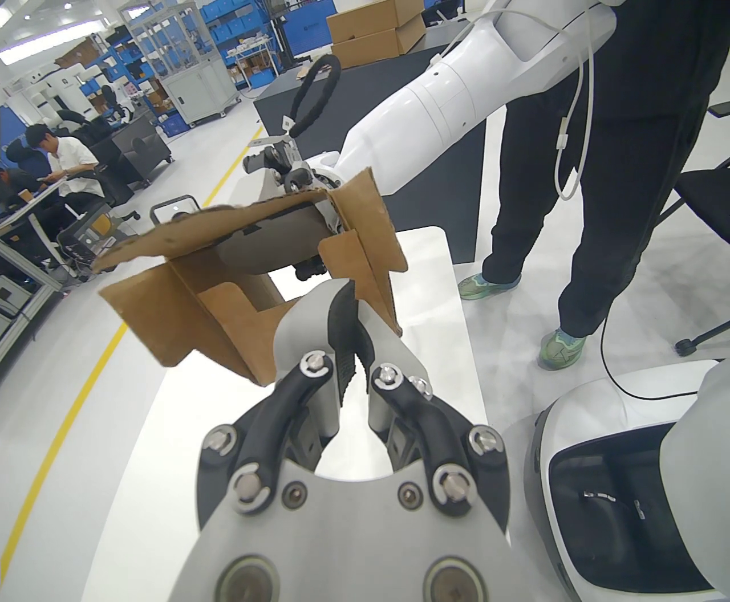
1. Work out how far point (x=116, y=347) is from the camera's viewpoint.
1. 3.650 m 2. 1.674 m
2.
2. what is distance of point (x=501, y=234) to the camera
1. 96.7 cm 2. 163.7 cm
1.
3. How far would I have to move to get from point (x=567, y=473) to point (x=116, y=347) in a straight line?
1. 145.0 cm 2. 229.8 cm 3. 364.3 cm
2.
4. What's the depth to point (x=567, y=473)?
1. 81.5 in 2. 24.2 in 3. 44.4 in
2.
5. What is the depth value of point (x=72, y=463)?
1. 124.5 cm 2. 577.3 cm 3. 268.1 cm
1.
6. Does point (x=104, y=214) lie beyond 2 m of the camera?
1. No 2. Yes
2.
